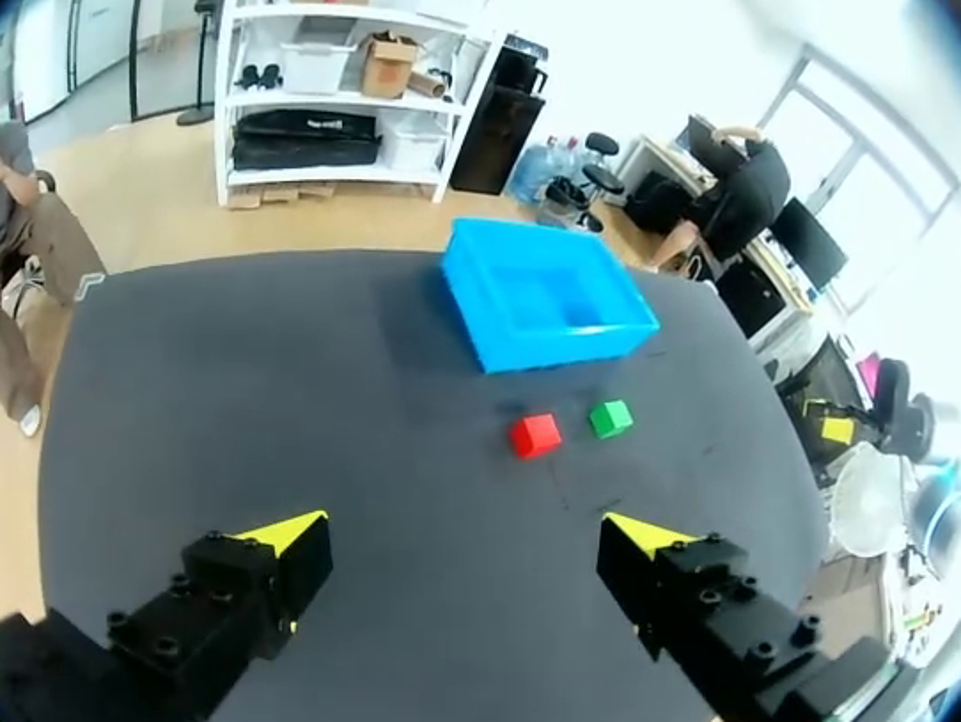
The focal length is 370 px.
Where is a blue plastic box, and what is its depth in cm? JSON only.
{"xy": [543, 295], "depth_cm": 46.4}
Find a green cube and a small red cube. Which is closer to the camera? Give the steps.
Green cube: at (610, 419), depth ≈ 36.0 cm
Small red cube: at (536, 435), depth ≈ 32.0 cm
Compare the depths: 32.0 < 36.0
Closer to the camera: small red cube
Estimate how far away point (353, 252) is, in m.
0.410
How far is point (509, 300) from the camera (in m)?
0.435
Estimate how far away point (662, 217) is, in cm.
245.1
